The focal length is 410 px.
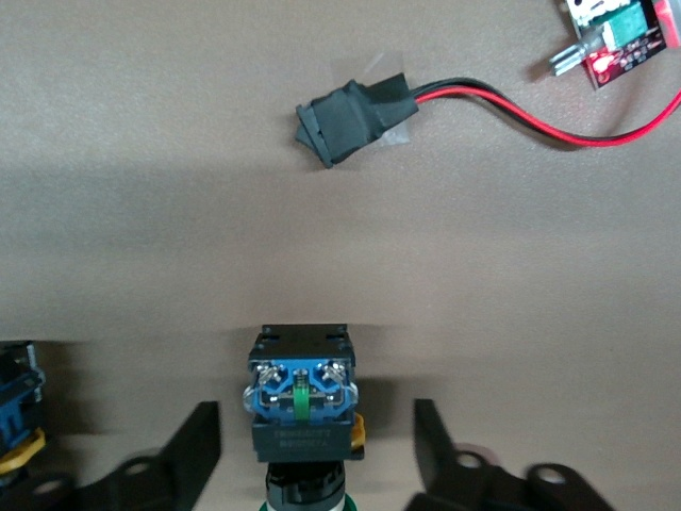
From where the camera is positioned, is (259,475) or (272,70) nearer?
(272,70)

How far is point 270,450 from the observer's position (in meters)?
0.137

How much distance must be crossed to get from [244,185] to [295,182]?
0.058 feet

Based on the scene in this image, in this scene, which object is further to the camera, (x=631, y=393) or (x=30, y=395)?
(x=631, y=393)

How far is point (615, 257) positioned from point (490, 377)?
2.60 inches

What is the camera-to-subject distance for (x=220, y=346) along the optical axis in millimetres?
156

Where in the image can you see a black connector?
(351, 108)

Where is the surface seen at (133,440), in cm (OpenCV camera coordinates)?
(-8.4, 7.2, 16.4)

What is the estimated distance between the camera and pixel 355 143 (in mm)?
129

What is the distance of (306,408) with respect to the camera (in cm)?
13.5

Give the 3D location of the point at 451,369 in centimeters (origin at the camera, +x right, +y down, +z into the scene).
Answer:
(4.3, 4.3, 16.3)

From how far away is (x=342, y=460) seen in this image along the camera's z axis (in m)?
0.140

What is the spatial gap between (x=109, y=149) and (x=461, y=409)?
0.163m

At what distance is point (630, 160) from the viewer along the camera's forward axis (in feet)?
0.479

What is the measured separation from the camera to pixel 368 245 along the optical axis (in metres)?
0.149

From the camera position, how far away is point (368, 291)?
0.504 feet

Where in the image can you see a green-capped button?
[303,399]

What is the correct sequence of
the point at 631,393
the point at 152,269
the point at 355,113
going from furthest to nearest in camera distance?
1. the point at 631,393
2. the point at 152,269
3. the point at 355,113

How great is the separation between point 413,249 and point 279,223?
49mm
